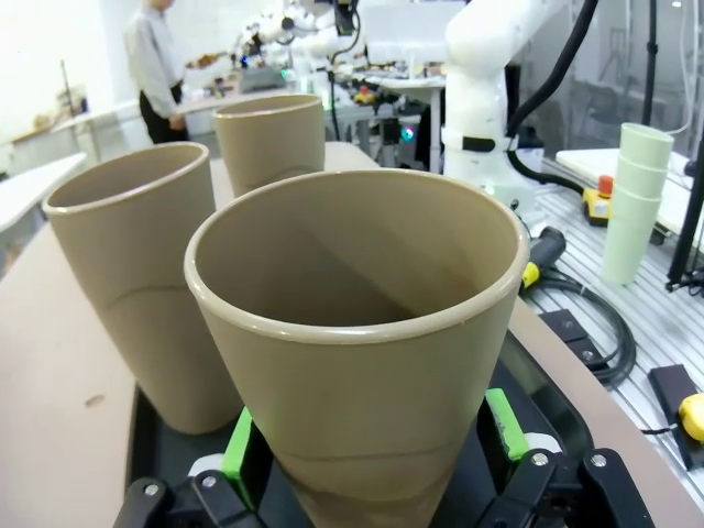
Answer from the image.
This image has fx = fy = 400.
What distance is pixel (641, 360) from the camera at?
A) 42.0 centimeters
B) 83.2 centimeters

A)

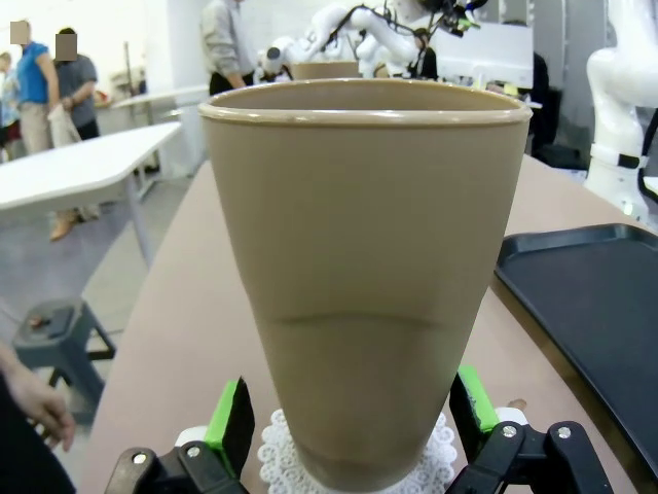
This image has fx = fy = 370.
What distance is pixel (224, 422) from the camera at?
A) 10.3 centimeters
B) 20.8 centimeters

A)

